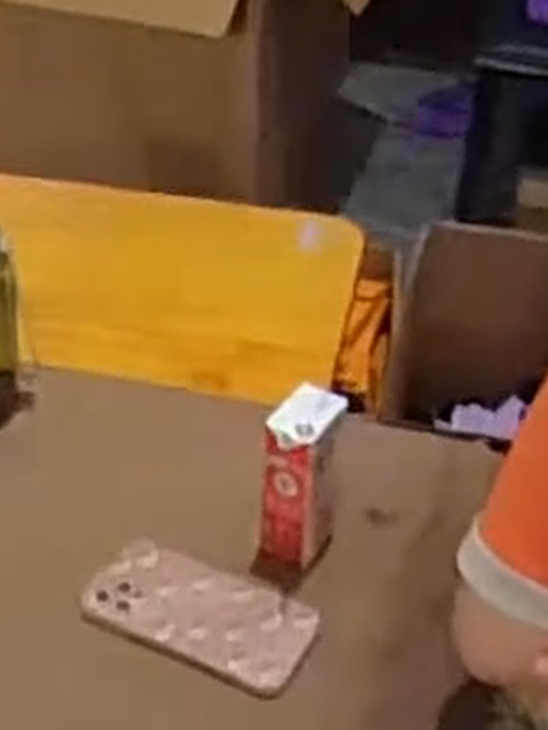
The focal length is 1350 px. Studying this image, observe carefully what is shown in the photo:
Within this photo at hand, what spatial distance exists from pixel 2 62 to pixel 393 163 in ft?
2.35

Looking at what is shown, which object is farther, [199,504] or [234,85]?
[234,85]

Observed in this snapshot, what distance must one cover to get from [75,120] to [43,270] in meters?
1.00

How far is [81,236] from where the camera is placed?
3.906 ft

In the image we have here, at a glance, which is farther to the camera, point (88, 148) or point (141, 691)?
point (88, 148)

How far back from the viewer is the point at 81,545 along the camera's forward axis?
46.45 inches

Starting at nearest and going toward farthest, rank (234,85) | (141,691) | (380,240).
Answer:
(141,691)
(380,240)
(234,85)

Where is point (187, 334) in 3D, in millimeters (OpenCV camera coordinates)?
(-76, -27, 1202)

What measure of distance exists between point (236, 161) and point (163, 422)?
3.078ft

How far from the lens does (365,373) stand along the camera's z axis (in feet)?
5.40

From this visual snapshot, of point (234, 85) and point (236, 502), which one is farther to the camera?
point (234, 85)

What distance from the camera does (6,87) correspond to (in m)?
2.17

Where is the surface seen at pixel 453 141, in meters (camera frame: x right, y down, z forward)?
(0.311, -0.386, 2.331)

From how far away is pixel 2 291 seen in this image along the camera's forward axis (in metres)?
1.03

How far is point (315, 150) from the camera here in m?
2.47

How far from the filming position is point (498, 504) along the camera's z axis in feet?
2.62

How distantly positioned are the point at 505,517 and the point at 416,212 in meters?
1.66

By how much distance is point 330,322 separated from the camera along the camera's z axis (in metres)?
1.22

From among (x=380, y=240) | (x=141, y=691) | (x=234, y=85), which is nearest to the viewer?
(x=141, y=691)

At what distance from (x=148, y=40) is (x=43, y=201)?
884 mm

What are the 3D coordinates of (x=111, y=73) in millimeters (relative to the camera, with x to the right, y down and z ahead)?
(-248, -443, 2066)

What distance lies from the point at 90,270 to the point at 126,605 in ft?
1.21

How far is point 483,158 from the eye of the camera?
2.29m
